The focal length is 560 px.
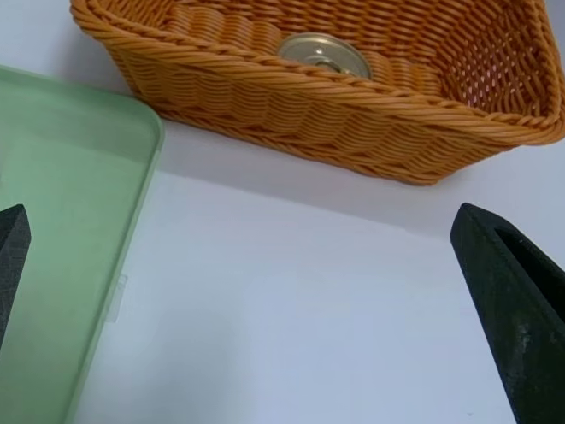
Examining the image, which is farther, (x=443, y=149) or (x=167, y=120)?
(x=167, y=120)

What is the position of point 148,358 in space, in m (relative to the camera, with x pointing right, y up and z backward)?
(-0.069, -0.076, -0.277)

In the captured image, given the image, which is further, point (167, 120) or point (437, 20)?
point (437, 20)

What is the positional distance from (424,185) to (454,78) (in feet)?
0.33

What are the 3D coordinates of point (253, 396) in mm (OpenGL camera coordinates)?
(-15, -94, -280)

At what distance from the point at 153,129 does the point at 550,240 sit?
278 millimetres

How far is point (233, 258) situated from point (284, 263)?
0.03m

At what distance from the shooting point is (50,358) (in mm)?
260

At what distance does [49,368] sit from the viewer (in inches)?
10.09

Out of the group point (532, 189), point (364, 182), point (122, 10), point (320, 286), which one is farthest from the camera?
point (532, 189)

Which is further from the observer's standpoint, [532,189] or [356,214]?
[532,189]

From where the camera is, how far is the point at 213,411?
0.883 ft

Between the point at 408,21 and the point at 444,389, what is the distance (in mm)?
287

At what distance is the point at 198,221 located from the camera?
0.34m

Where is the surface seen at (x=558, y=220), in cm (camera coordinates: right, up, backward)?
(18.9, -0.7, -42.1)

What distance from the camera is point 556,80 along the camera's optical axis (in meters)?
0.36

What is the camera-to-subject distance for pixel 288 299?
12.66 inches

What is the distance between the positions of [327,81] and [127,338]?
17.4 centimetres

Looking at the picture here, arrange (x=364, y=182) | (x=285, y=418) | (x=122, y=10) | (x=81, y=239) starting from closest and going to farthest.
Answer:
(x=285, y=418)
(x=81, y=239)
(x=122, y=10)
(x=364, y=182)

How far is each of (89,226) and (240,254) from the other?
9.1cm

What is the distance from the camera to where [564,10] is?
19.01 inches

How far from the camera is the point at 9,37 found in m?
0.40

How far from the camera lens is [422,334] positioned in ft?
1.09
